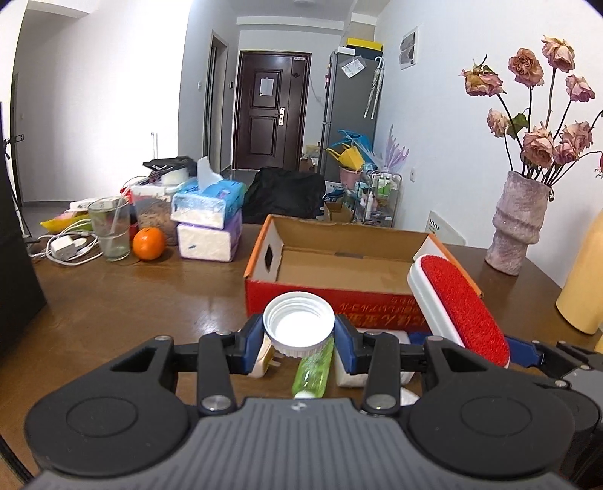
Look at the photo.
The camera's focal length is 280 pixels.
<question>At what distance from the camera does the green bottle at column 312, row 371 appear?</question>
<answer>26.5 centimeters.</answer>
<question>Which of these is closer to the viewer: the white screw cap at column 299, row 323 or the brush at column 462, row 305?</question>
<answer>The white screw cap.</answer>
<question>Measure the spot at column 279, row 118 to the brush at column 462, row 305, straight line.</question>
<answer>466.5 centimeters.</answer>
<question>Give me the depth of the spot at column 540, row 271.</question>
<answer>59.3 centimeters.</answer>
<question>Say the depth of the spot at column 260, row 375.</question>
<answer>28.1 centimeters.</answer>
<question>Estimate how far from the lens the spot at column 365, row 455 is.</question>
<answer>4.3 centimeters.</answer>
